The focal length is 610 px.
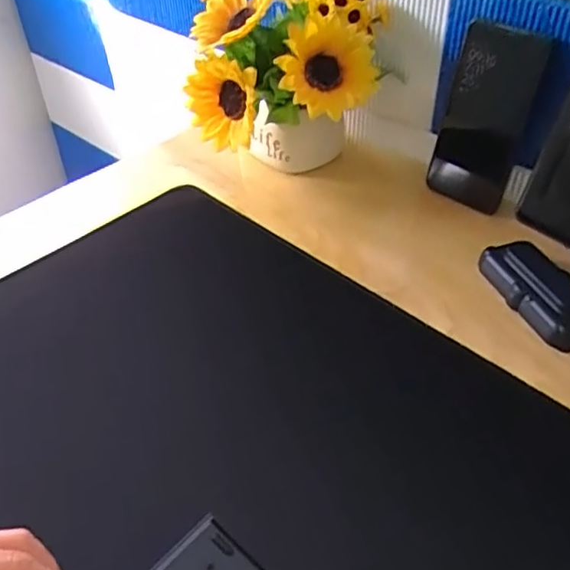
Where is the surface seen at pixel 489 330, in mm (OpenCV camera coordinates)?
(159, 35, 483)

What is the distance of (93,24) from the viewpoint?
40.18 inches

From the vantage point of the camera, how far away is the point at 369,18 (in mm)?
580

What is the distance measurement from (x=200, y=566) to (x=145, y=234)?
0.318m

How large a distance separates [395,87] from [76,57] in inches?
26.93

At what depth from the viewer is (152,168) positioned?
659 mm

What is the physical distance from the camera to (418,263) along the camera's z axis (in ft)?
1.789

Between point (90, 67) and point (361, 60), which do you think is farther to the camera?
point (90, 67)

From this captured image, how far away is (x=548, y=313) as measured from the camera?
46.8 cm

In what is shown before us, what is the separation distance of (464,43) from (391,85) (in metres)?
0.098

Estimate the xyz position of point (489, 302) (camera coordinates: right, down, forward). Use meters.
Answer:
(0.167, 0.014, 0.507)

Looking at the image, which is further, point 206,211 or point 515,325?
point 206,211

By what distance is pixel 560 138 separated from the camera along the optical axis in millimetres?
390

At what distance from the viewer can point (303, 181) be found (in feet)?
2.084

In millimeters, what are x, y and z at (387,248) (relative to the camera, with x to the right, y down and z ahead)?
(94, -34, 565)

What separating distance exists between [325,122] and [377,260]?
17.2 cm

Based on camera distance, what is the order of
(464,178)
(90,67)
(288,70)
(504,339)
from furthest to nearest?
(90,67)
(464,178)
(288,70)
(504,339)

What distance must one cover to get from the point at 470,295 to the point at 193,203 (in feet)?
0.884

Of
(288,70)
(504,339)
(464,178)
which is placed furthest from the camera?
(464,178)

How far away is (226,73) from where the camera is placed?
1.839 feet

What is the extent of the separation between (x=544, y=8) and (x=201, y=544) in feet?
1.553

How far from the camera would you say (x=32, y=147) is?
1338 millimetres

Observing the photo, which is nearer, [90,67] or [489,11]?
[489,11]
